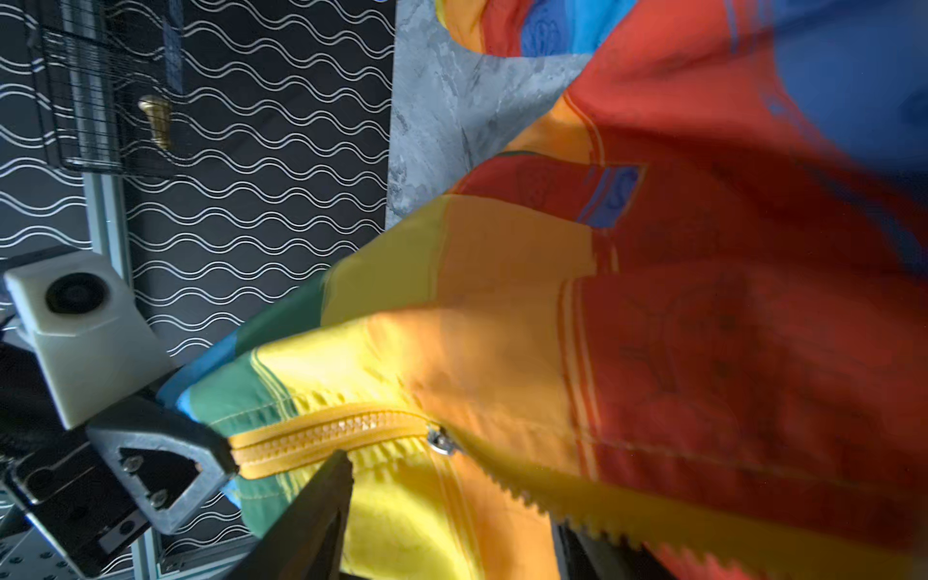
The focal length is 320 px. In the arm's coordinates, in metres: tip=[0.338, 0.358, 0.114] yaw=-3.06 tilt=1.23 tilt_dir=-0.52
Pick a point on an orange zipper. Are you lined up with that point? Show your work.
Orange zipper: at (326, 431)
Where the gripper would land if lowered straight down: (659, 421)
Error right in the image ≈ -0.046 m
Error up in the image ≈ 0.000 m
Image right, in the arm's axes = (cos(yaw), sin(yaw)) = (cos(-3.06), sin(-3.06)) = (-0.997, -0.082)
Image up, in the arm's axes = (-sin(yaw), cos(yaw)) = (0.082, -0.997)
Move = error right × image right + error up × image up = -0.046 × (-0.997, -0.082) + 0.000 × (0.082, -0.997) = (0.046, 0.004) m
New position = tip + move = (0.338, 0.358) + (0.046, 0.004) = (0.384, 0.362) m
Distance to move = √(0.046² + 0.004²) = 0.046 m
Lined up (within 0.02 m)? 0.046 ≥ 0.02, so no
